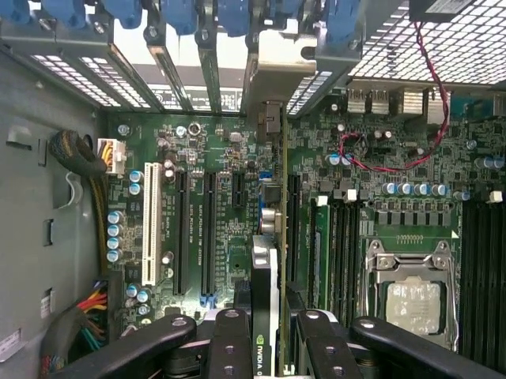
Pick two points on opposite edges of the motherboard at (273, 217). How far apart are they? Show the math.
Physical size ≈ 27.1 cm
Endpoints: (108, 213), (461, 223)
Size in pixels = √((461 − 108)² + (223 − 213)²) = 353 px
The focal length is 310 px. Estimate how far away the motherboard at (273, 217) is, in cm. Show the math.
Distance = focal length × physical size / size in pixels = 310 × 27.1 / 353 = 23.8 cm
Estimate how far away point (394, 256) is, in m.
0.239
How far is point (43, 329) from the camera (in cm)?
16.5
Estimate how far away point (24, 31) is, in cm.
11.9
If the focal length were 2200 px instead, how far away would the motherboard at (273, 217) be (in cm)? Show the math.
Distance = focal length × physical size / size in pixels = 2200 × 27.1 / 353 = 168.9 cm
